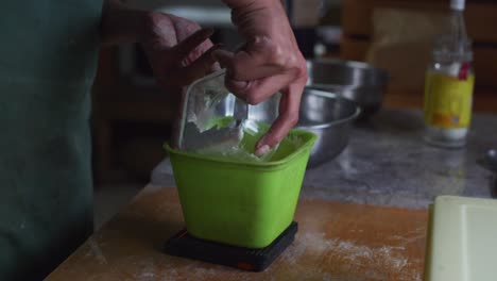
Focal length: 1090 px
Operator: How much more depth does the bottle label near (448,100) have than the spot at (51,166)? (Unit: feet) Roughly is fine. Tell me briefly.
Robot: By about 1 ft.
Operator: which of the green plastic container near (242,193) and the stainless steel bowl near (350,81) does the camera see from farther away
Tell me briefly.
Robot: I think the stainless steel bowl.
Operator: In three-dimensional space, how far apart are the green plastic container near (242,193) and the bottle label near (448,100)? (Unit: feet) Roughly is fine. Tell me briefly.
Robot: Looks like 2 ft.
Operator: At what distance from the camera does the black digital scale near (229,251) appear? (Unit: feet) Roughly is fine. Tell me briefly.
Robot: 4 ft, roughly.
